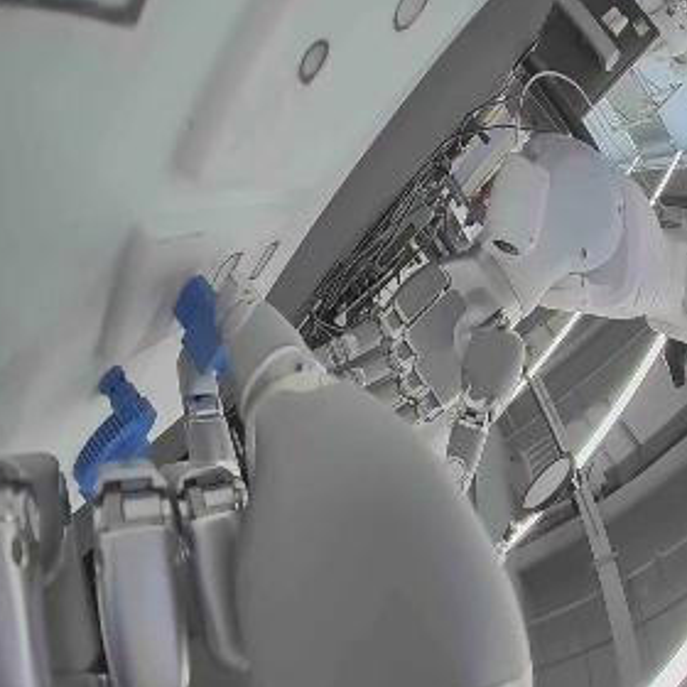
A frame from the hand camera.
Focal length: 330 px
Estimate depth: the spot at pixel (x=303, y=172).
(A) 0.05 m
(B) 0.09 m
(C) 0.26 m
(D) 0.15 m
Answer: D
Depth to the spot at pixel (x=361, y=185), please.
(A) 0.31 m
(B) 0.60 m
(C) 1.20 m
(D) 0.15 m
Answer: A
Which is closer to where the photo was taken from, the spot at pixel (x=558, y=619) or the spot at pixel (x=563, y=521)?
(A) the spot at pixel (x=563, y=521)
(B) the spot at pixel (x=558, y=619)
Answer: B
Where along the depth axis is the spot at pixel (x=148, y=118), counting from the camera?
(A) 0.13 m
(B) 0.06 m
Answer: B
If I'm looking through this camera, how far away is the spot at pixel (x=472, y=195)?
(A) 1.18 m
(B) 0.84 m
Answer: B
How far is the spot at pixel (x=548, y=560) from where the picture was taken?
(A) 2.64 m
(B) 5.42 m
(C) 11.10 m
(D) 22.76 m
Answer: A
